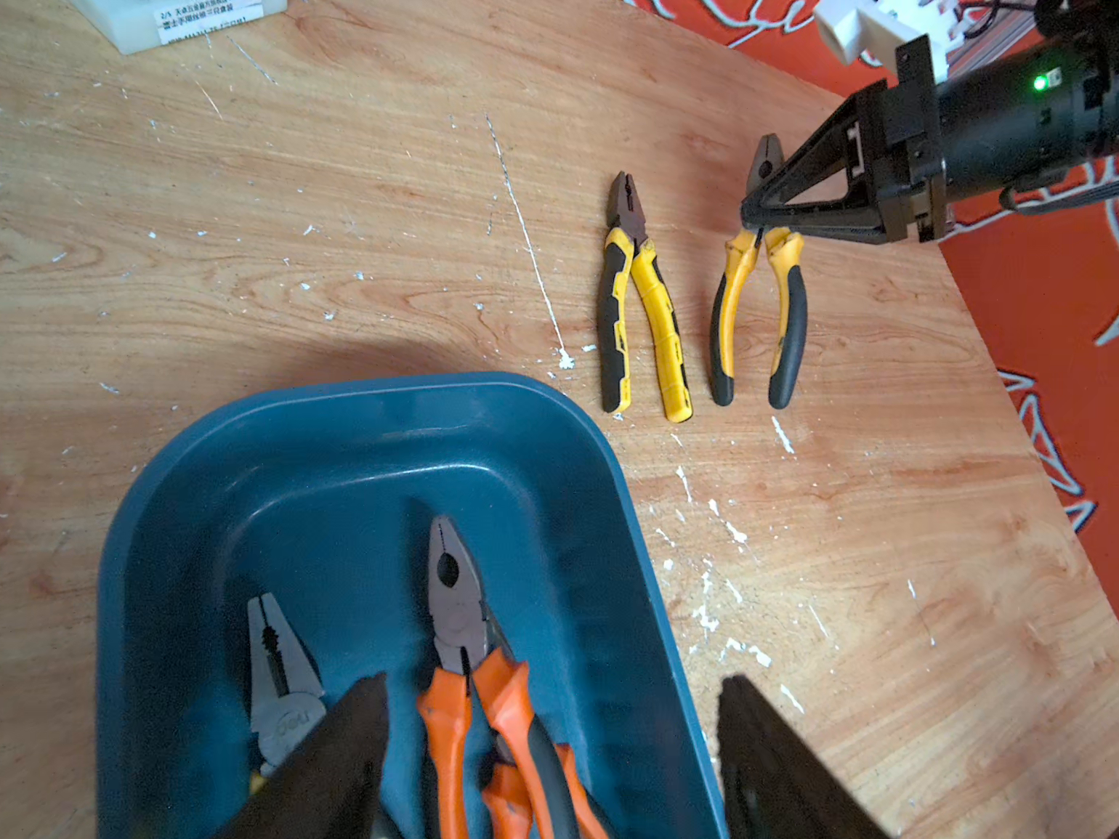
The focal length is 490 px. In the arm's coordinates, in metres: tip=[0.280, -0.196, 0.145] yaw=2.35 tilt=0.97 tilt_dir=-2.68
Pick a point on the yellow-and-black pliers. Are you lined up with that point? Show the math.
Yellow-and-black pliers: pixel (782, 243)
Going straight down, the gripper lands at: (414, 681)
Offset right in the picture: about 0.192 m
Offset up in the picture: about 0.232 m
Picture right, in the arm's axes = (cos(yaw), sin(yaw)) = (cos(2.35), sin(2.35)) = (-0.703, 0.711)
Picture up, in the arm's axes = (-sin(yaw), cos(yaw)) = (-0.711, -0.703)
Move = offset right * picture right + offset up * picture up = 0.192 * (-0.703, 0.711) + 0.232 * (-0.711, -0.703) = (-0.300, -0.027) m
Target = tip + move = (0.280, -0.196) + (-0.300, -0.027) = (-0.020, -0.223) m
Distance to move = sqrt((-0.300)^2 + (-0.027)^2) = 0.301 m
Lined up (within 0.02 m)? 0.301 >= 0.02, so no
